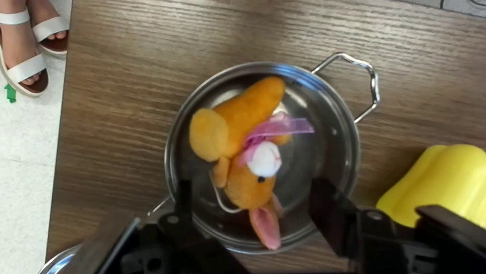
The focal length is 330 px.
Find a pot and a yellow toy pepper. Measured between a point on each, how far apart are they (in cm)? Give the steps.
Pot: at (322, 153), depth ≈ 20.4 cm
Yellow toy pepper: at (443, 181), depth ≈ 17.0 cm
Gap in the image plane ≈ 5.2 cm
Depth gap = 20.4 - 17.0 = 3.4 cm
Distance = sqrt(gap in the image plane^2 + depth gap^2) = sqrt(5.2^2 + 3.4^2) = 6.2 cm
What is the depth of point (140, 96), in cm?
20.5
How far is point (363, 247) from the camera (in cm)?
9.4
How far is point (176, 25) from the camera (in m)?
0.20
